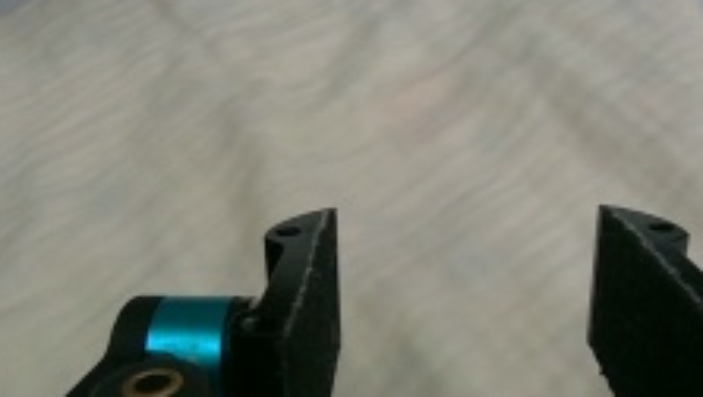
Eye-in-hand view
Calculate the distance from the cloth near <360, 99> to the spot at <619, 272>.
Looks like 0.157 metres.

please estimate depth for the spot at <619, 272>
0.093 metres, roughly.

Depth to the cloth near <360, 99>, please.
Estimated at 0.240 metres.

